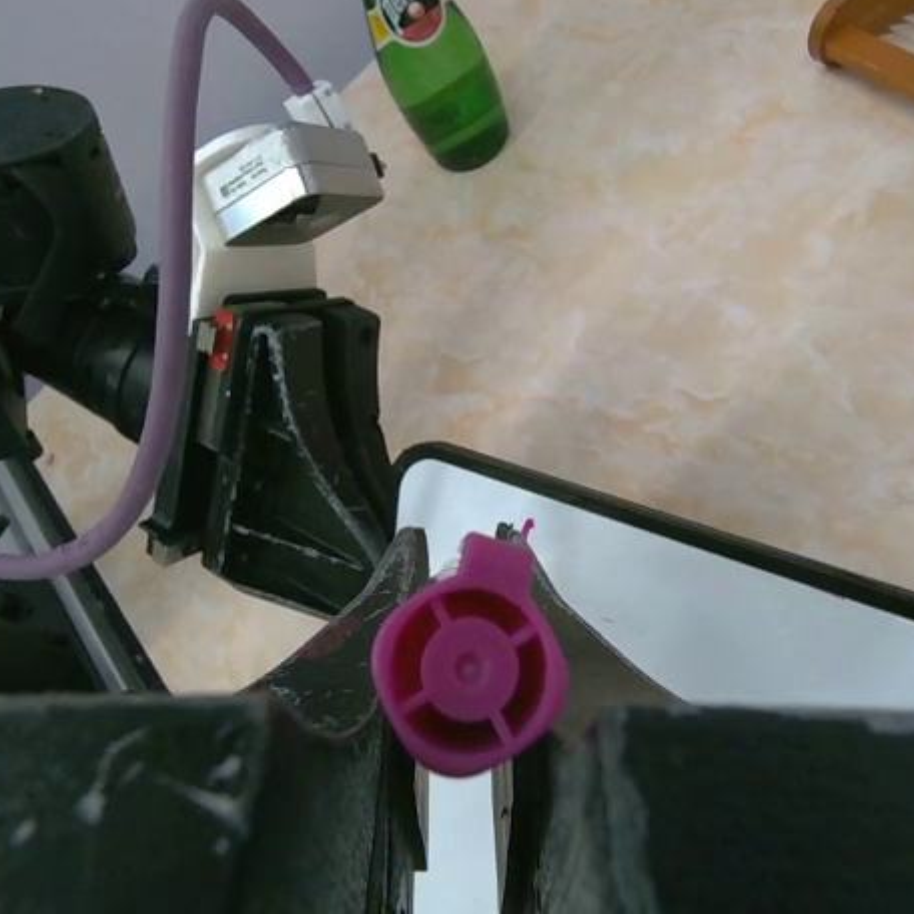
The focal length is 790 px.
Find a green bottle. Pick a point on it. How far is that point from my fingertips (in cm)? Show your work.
Where the fingertips would meet: at (469, 546), depth ~ 14.9 cm
Green bottle: at (437, 73), depth ~ 49.5 cm
Ahead = object depth - fingertip depth = 49.5 - 14.9 = 34.6 cm
Right of the fingertips ~ -2.9 cm
Down from the fingertips ~ -25.2 cm
Total distance = sqrt(ahead**2 + right**2 + down**2) = sqrt(34.6**2 + (-2.9)**2 + (-25.2)**2) = 42.9 cm
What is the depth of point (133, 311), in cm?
29.3
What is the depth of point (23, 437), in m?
0.304
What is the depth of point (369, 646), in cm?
8.9
